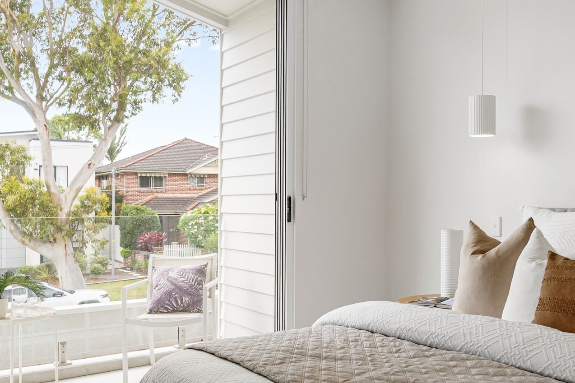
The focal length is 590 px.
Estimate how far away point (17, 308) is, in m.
3.234
